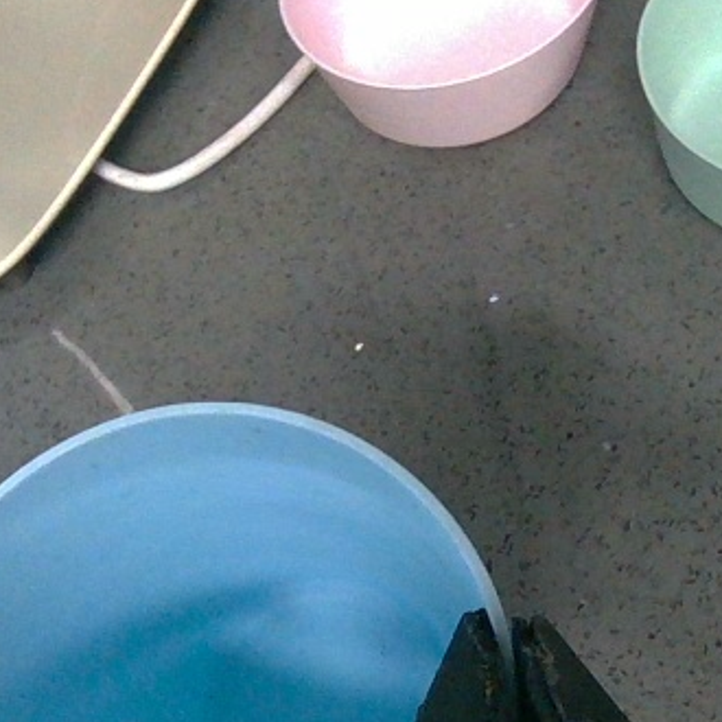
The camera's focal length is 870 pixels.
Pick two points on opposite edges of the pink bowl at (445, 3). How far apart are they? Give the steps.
Actual size ~ 10.4 cm
Edge pixels: (285, 26), (589, 26)
Size in the image = 589 - 285 = 304 px
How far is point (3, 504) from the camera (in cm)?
11.5
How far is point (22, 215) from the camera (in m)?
0.31
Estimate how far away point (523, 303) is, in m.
0.29
